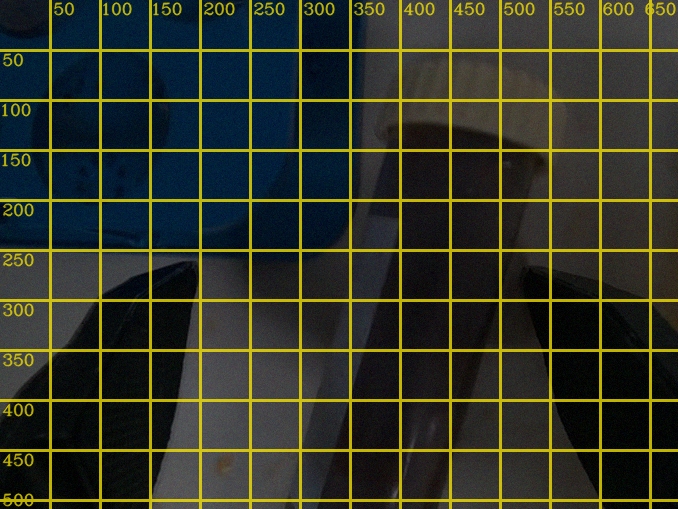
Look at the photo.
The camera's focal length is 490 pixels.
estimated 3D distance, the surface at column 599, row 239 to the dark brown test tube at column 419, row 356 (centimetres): 5.0
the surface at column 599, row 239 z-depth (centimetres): 10.5
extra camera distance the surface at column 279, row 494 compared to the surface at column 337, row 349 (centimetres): 2.3
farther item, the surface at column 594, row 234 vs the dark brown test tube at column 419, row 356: surface at column 594, row 234
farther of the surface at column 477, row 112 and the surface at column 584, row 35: surface at column 584, row 35
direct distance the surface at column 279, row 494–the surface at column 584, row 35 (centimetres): 12.5
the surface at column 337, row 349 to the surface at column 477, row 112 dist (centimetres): 4.9
